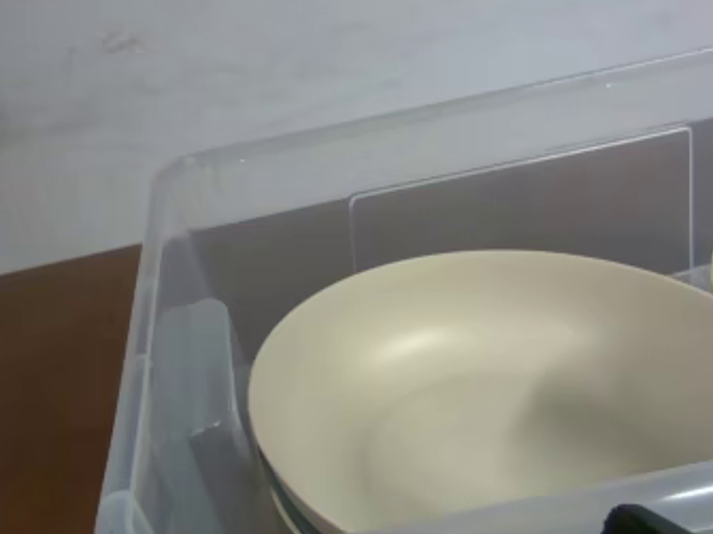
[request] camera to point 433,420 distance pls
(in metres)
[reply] About 0.315m from the camera.
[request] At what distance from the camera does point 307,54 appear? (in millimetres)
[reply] I'd say 574mm.
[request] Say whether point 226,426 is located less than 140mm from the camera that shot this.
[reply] no
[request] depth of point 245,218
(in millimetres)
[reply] About 375mm from the camera.
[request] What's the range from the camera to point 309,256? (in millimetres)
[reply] Close to 390mm.
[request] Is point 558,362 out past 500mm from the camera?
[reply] no
